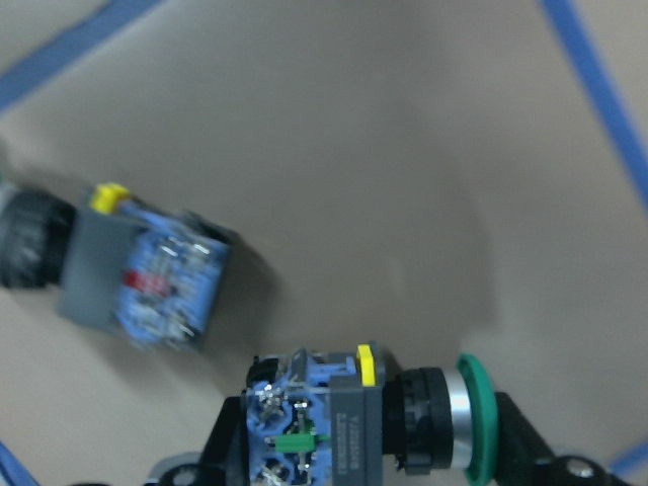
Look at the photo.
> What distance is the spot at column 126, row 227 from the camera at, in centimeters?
12.4 centimeters
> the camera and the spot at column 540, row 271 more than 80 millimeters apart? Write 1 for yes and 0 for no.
1
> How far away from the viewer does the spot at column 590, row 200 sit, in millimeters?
166 millimeters
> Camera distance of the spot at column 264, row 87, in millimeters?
151 millimeters
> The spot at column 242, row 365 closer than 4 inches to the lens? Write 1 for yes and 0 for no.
0
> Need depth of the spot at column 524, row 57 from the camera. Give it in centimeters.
15.6 centimeters
